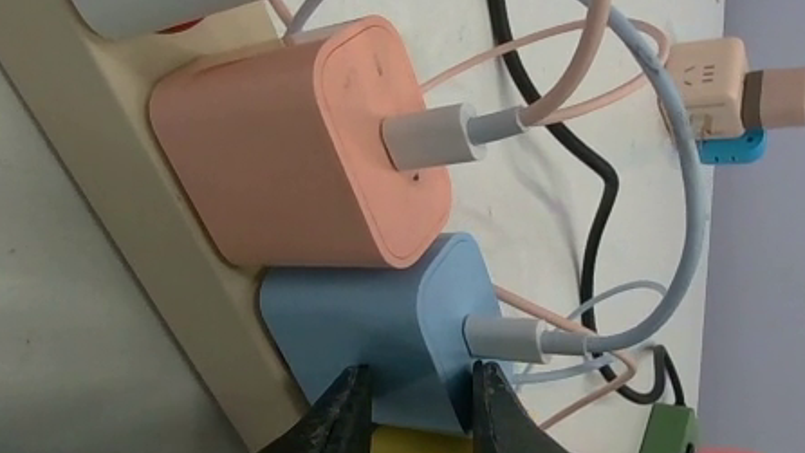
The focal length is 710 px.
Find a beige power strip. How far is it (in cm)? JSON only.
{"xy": [82, 83], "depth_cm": 12.7}
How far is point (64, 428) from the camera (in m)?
0.149
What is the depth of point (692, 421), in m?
0.550
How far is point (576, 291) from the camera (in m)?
0.402
